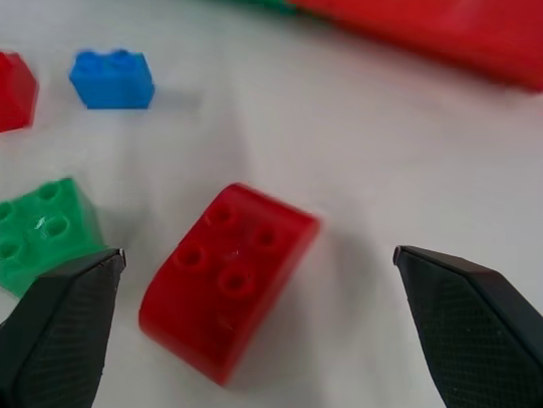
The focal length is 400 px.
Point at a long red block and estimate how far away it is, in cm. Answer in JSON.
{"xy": [213, 291], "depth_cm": 11.1}
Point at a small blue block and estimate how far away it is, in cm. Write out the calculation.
Position in the image: (114, 80)
Edges: (70, 80), (151, 78)
Size in the image = sqrt((151 - 70)^2 + (80 - 78)^2) = 81 px
True size: about 3.5 cm
Distance = focal length * true size / size in the image = 400 * 3.5 / 81 = 17.3 cm
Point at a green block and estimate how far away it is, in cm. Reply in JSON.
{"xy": [45, 228], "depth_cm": 12.9}
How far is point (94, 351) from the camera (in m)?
0.082
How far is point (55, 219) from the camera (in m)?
0.131
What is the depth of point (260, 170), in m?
0.158
